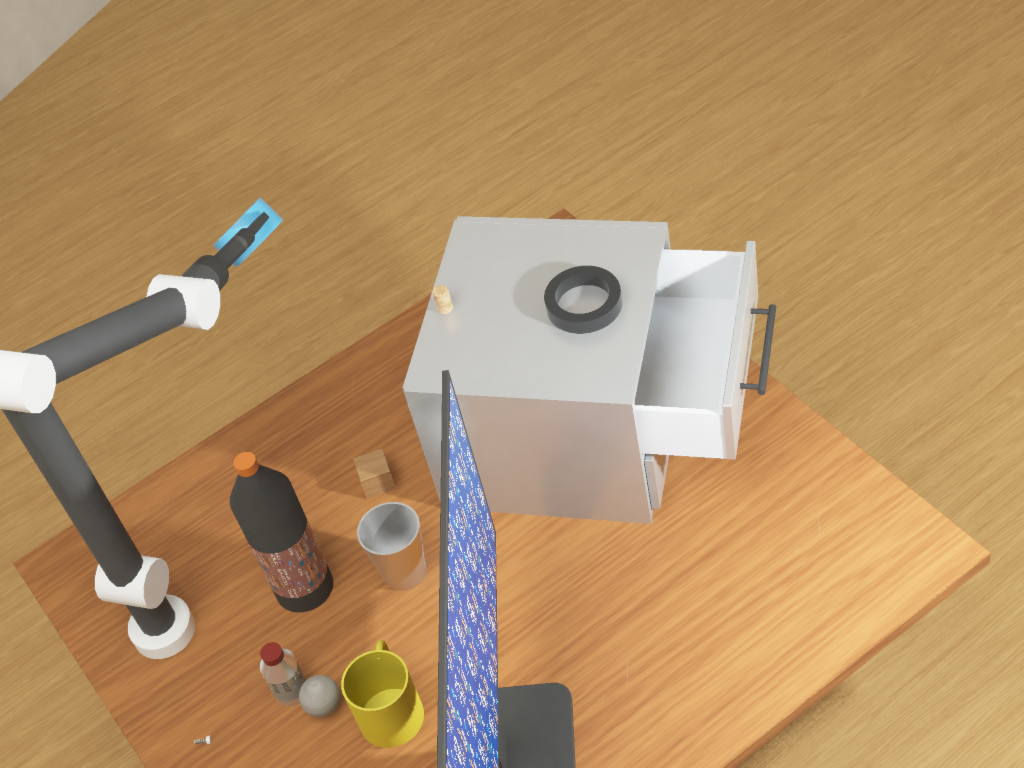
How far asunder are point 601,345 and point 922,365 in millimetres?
1483

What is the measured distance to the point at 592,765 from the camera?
2088mm

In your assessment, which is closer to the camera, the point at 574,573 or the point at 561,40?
the point at 574,573

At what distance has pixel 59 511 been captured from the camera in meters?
3.573

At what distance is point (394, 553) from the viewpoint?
2.217 meters

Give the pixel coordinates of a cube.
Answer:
(374, 473)

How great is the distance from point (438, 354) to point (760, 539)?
53.1 centimetres

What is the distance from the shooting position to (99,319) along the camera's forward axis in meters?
2.041

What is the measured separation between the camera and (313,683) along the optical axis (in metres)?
2.169

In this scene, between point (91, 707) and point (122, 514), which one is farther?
point (91, 707)

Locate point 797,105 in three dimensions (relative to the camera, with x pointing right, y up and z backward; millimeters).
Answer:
(728, 710, -4047)

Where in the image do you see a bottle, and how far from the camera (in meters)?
[280, 535], 2.173 meters

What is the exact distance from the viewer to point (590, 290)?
225.2 centimetres

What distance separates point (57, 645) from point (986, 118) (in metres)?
2.506

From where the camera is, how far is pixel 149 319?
209.7 cm

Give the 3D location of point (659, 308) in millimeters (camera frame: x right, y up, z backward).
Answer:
(222, 113, -2385)

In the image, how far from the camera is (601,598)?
7.381ft

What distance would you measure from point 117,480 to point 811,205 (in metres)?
1.752
